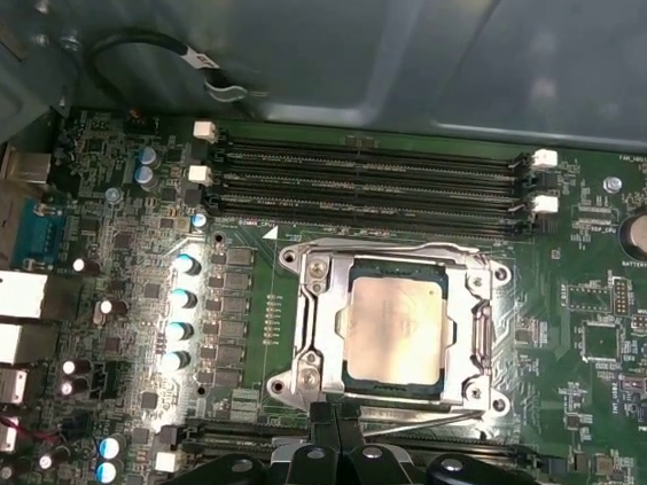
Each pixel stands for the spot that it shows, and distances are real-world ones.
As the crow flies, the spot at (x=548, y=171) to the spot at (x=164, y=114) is 17 centimetres.
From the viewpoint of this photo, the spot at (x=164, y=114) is 21 centimetres away.
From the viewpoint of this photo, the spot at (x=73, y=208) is 20 centimetres away.
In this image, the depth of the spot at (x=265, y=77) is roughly 19 centimetres.
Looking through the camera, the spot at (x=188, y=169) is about 21 centimetres away.
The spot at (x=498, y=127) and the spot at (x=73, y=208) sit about 20 centimetres from each other.
